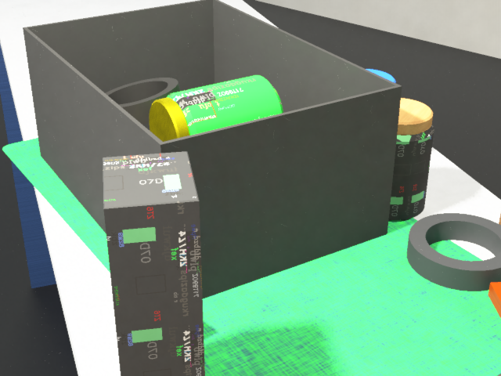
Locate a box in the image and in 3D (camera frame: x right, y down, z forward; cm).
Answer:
(155, 263), at (-6.3, 5.0, 51.9)

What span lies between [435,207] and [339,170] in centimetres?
18.6

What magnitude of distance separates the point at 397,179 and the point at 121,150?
0.297 metres

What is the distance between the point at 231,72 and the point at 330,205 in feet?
1.108

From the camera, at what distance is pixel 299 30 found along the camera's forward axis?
14.000ft

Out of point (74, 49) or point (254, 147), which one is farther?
point (74, 49)

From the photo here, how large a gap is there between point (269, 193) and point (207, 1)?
16.06 inches

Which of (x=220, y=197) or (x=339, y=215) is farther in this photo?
(x=339, y=215)

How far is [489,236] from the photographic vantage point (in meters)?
0.813

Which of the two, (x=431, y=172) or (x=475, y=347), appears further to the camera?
(x=431, y=172)

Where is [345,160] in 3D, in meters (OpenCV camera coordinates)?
(0.093, -0.027, 0.768)

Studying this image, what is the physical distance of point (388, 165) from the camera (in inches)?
31.64

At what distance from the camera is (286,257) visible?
2.562 ft

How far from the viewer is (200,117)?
80.2 centimetres

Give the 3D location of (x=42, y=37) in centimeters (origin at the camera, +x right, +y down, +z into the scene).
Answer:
(-25.1, -18.2, 94.7)

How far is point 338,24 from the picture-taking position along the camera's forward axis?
14.298 ft

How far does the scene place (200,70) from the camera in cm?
108.3

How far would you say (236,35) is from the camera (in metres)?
1.018
